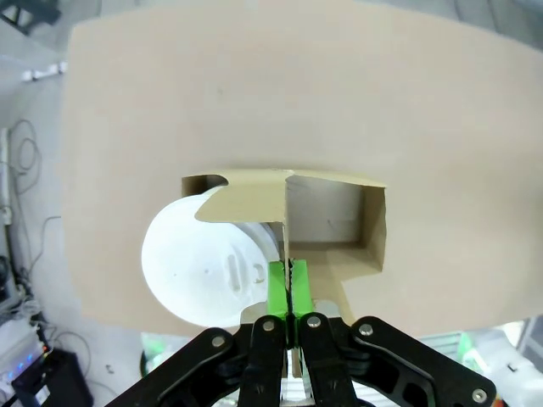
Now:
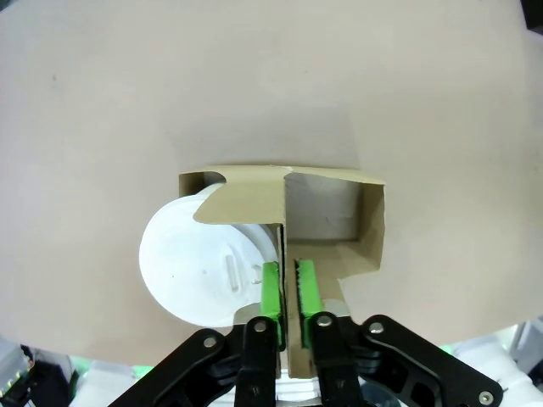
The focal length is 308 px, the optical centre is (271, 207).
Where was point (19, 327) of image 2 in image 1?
[116, 309]
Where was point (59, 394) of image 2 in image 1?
[73, 383]
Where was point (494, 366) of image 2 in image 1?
[503, 354]
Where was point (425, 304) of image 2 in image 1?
[466, 293]
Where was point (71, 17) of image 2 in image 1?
[230, 41]
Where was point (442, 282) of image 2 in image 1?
[478, 278]
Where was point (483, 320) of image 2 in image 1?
[501, 310]
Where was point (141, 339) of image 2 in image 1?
hidden
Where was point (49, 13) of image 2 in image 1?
[202, 30]
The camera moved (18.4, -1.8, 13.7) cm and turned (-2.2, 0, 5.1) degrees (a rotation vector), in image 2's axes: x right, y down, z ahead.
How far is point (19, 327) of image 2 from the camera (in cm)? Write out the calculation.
Match in image 1: (116, 309)
Lens distortion: too large to triangulate
Depth ≈ 40.1 cm
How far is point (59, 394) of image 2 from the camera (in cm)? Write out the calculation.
Match in image 1: (73, 383)
Lens distortion: too large to triangulate
Depth ≈ 138.5 cm
